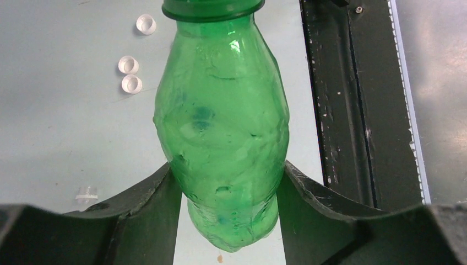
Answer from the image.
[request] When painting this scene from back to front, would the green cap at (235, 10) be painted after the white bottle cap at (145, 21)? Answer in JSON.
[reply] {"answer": "yes"}
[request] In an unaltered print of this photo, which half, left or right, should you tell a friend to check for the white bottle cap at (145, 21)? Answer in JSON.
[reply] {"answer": "left"}
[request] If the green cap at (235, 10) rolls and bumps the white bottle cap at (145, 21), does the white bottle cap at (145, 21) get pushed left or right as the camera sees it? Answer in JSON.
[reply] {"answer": "left"}
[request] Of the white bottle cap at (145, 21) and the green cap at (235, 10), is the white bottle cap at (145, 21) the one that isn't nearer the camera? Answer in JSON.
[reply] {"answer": "yes"}
